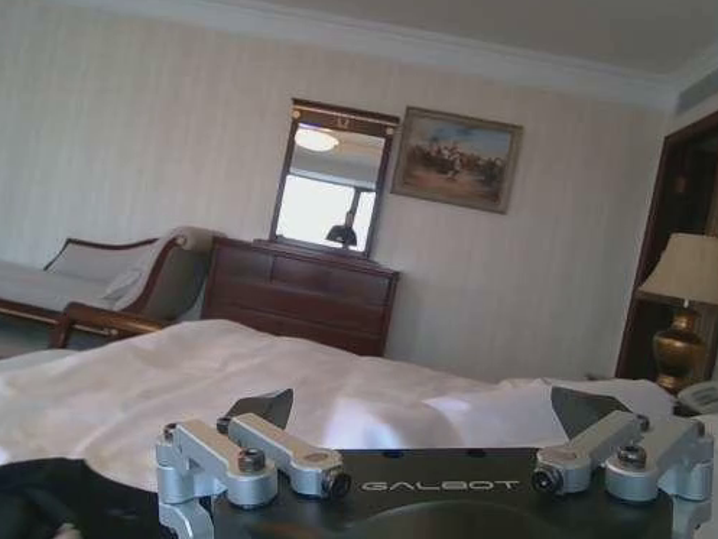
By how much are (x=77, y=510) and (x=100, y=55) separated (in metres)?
3.93

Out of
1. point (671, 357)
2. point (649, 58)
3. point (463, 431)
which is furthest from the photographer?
point (649, 58)

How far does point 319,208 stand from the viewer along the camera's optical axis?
3761 mm

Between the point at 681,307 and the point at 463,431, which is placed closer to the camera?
the point at 463,431

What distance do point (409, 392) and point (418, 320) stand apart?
7.424 ft

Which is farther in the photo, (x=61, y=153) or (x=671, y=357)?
(x=61, y=153)

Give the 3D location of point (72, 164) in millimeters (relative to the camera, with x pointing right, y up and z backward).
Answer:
(-1917, 709, -3923)

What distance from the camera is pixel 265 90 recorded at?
379.8cm

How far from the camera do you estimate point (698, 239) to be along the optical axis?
2.35m

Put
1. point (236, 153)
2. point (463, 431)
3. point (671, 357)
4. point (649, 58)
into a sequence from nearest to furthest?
point (463, 431)
point (671, 357)
point (649, 58)
point (236, 153)

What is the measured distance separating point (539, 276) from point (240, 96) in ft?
7.54

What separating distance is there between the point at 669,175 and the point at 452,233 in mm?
1379

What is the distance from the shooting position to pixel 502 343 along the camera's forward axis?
368.5 centimetres

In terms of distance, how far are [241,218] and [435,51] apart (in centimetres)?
168.1

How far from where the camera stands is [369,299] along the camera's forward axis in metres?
3.31

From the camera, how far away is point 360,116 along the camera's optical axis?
12.070ft

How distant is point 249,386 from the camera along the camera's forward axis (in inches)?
49.23

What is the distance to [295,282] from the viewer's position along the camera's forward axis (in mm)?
3357

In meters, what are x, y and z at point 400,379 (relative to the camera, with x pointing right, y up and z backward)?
(0.120, -0.311, -1.614)

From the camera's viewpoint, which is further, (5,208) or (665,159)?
(5,208)

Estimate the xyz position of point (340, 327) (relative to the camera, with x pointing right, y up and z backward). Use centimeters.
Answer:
(-10.6, -33.5, -332.4)

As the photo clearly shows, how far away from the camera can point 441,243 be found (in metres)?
3.71

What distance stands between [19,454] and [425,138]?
10.655ft
